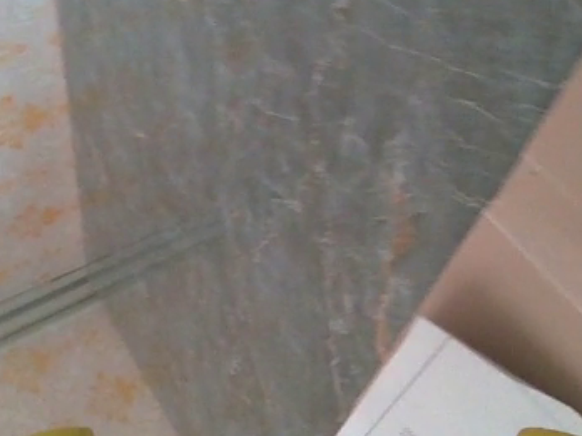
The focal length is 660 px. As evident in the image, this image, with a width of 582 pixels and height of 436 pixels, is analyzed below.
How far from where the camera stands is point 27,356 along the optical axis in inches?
26.66

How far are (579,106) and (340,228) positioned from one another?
0.334ft

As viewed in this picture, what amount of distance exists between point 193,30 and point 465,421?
0.166 meters

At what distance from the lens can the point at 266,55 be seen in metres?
0.207

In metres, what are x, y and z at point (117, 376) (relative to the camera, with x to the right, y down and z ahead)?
(-0.181, 0.167, 0.689)

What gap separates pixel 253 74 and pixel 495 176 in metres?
0.102

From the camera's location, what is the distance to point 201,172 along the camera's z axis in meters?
0.294

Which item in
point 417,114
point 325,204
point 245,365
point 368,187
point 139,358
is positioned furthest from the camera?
point 139,358

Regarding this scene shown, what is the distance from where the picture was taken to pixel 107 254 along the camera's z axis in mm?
554

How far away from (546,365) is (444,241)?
3.9cm

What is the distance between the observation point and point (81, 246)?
657 mm

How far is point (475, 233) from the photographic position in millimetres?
158

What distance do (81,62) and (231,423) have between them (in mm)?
249

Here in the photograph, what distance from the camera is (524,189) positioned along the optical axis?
139 mm

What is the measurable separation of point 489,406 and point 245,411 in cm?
24.2

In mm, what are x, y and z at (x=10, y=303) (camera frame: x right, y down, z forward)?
(-284, 86, 667)

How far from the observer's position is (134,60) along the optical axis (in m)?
0.309

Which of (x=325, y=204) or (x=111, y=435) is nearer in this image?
(x=325, y=204)

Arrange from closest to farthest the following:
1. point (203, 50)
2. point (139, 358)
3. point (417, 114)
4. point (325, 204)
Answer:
1. point (417, 114)
2. point (325, 204)
3. point (203, 50)
4. point (139, 358)

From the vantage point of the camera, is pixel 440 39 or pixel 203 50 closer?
pixel 440 39

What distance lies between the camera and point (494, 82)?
134mm

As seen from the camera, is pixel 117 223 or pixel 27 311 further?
pixel 27 311

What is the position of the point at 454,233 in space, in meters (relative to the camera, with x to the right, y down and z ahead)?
(0.041, 0.004, 0.165)
